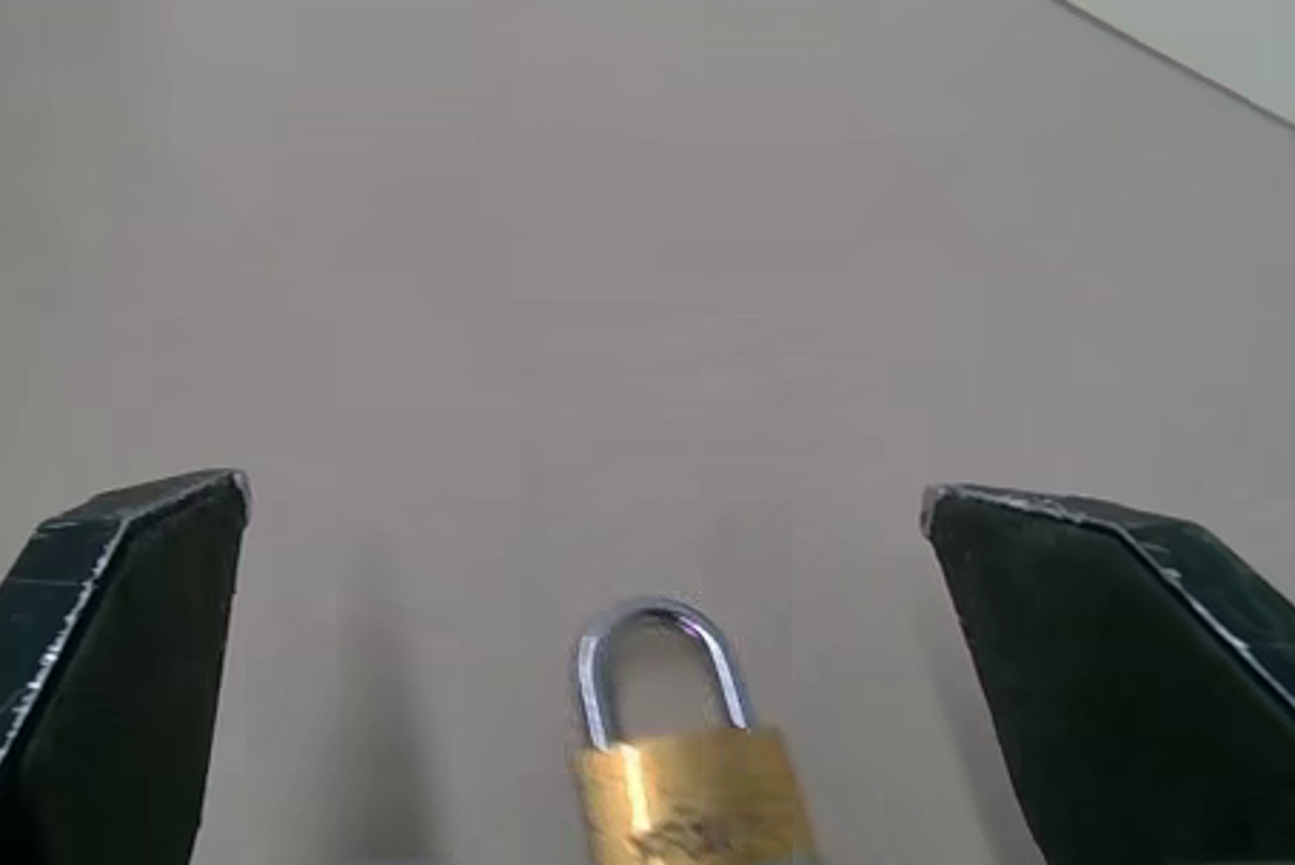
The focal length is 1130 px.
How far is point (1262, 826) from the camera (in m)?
0.06
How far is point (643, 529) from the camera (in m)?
0.15
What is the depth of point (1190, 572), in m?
0.07
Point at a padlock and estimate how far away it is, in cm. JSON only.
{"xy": [700, 826], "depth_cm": 12.2}
